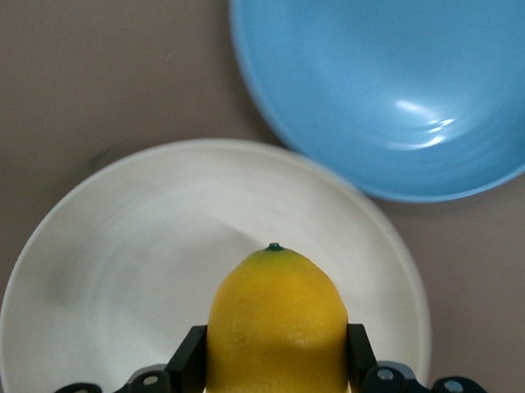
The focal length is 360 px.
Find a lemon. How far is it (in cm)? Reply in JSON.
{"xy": [276, 375], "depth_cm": 12.6}
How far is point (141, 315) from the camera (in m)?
0.202
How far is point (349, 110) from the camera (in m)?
0.197
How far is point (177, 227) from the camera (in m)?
0.195
